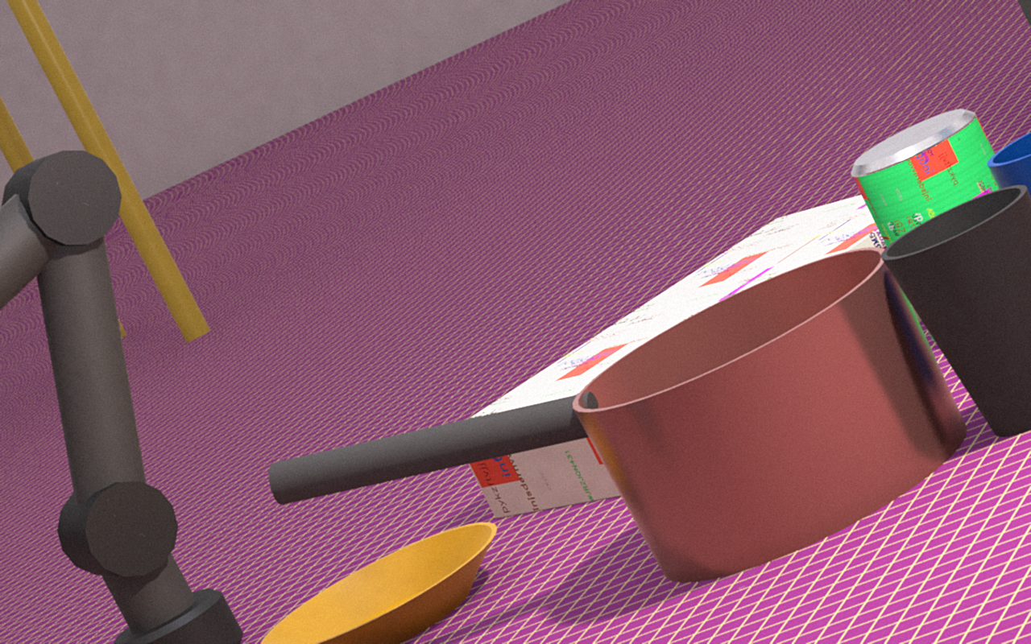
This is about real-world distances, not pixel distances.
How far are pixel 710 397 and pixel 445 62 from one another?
13.066ft

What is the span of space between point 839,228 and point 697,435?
1.429 feet

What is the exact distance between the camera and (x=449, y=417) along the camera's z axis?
246.4 cm

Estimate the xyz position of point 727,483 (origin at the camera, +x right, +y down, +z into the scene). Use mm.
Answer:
(99, 75, 1654)

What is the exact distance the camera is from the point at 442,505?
7.140 feet

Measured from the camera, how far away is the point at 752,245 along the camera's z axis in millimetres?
2151

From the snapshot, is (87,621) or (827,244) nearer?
(827,244)

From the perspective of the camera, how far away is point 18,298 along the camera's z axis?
5.260 meters

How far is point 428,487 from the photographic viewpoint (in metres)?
2.253

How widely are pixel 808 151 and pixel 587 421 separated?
116.1cm

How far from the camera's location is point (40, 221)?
202.4cm

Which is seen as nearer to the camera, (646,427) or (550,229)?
(646,427)

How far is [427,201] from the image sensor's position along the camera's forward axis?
3.824 m

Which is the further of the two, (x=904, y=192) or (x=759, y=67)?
(x=759, y=67)

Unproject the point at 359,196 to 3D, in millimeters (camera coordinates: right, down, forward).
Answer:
(-187, -151, 4238)

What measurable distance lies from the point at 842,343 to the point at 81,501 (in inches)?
22.66

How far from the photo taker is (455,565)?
1942 mm
